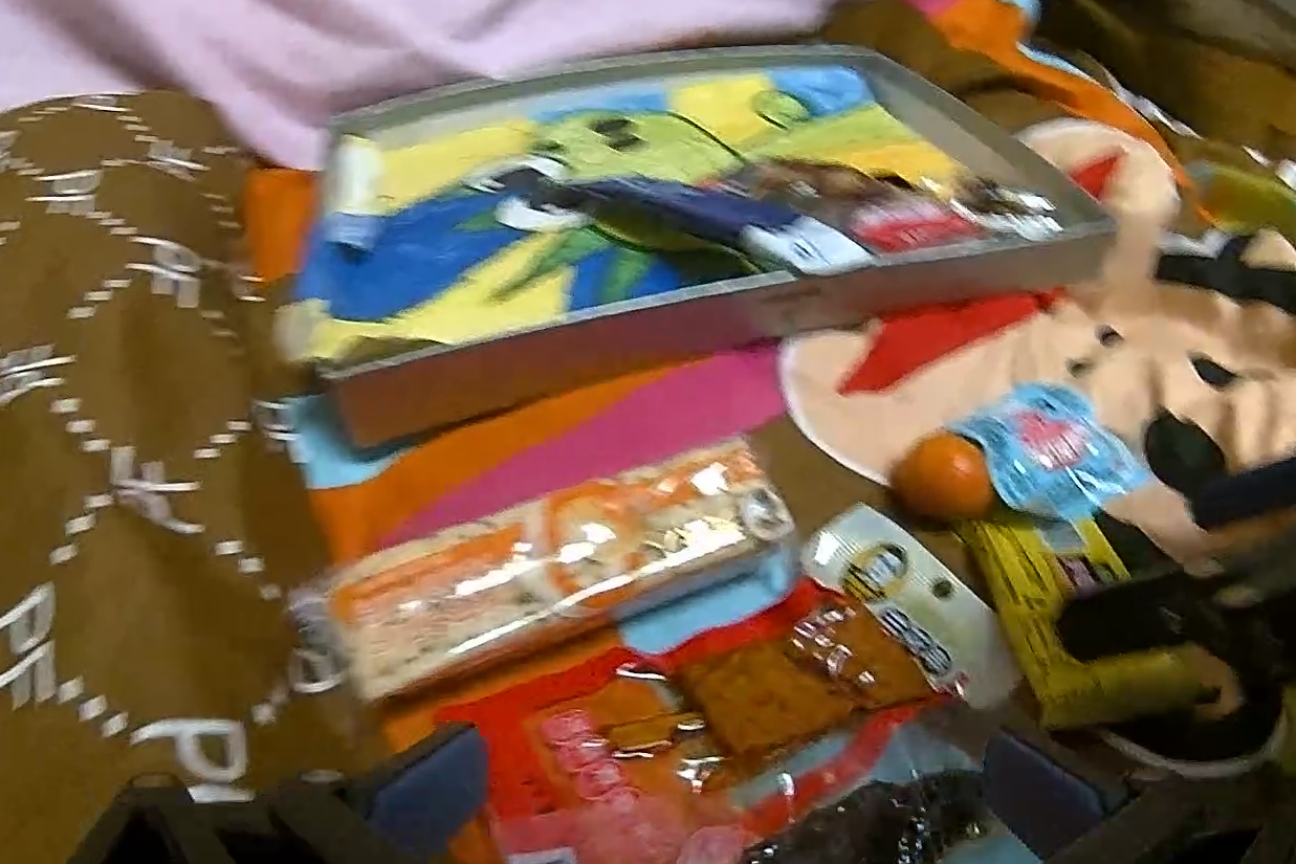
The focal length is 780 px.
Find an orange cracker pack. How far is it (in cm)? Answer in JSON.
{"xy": [552, 570], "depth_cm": 19.2}
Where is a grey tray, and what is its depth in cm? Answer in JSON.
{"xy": [731, 317], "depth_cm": 27.3}
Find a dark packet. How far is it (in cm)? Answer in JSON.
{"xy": [858, 845], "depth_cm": 16.6}
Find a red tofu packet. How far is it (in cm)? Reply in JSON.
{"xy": [649, 757], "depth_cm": 19.5}
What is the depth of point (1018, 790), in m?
0.117
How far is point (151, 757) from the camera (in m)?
0.121
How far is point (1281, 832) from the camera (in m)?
0.069
